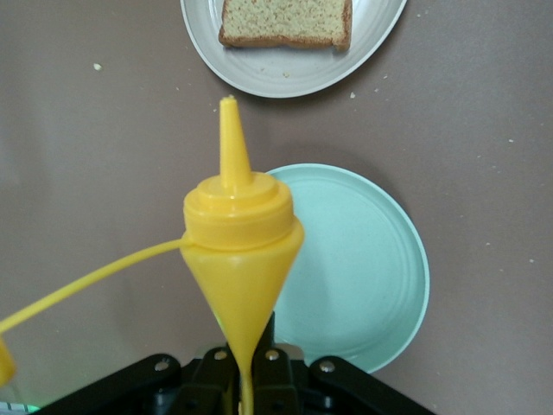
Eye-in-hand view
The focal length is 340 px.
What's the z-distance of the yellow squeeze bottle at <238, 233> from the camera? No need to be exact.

The yellow squeeze bottle at <238, 233> appears at a camera distance of 4 inches.

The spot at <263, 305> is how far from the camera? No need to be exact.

The distance from the camera to the spot at <263, 305> is 4 inches.

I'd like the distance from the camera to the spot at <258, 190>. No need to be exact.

From where the picture was taken, the spot at <258, 190> is about 4 inches away.

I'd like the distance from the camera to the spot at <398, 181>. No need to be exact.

The distance between the camera and the spot at <398, 181> comes out to 11 inches.

